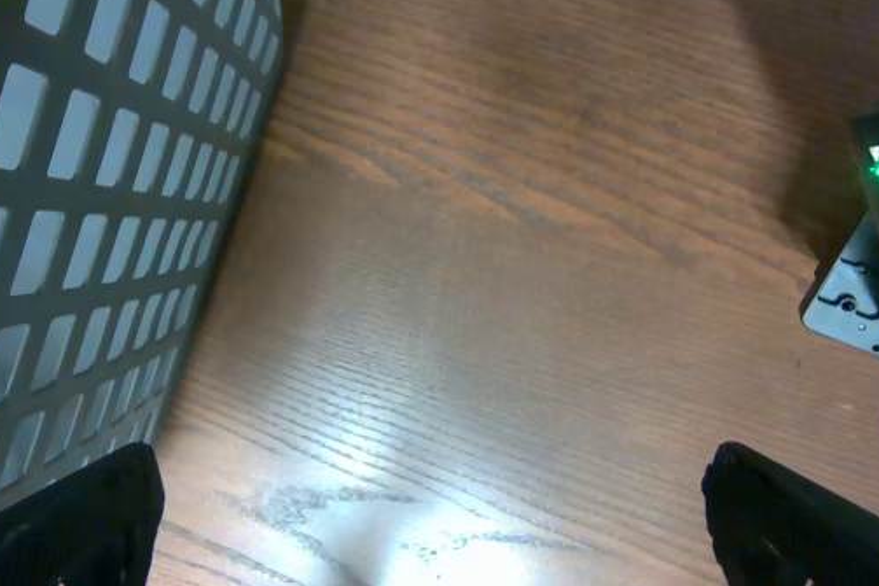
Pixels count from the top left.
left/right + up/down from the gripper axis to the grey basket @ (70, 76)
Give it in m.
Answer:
0.101 meters to the left, then 0.053 meters up
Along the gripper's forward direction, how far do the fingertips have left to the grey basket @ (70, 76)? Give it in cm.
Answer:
9.7 centimeters
